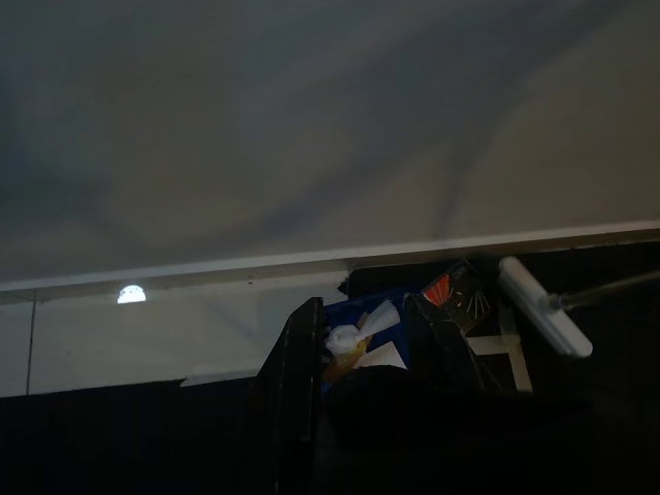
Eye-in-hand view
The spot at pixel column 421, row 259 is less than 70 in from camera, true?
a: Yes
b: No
a: Yes

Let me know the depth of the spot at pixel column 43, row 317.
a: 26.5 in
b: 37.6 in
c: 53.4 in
a: 26.5 in

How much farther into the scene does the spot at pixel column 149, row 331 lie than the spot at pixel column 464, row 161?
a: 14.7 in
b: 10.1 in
b: 10.1 in

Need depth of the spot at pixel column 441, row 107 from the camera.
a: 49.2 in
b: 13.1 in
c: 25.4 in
b: 13.1 in

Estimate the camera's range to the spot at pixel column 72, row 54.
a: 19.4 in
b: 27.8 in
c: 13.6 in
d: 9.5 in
d: 9.5 in

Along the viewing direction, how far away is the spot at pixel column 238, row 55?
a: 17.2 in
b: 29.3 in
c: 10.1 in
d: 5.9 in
c: 10.1 in

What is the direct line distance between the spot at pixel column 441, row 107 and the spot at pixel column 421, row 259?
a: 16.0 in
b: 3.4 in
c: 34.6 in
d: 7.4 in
a: 16.0 in

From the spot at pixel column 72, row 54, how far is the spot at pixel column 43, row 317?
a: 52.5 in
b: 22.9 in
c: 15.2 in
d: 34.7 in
b: 22.9 in

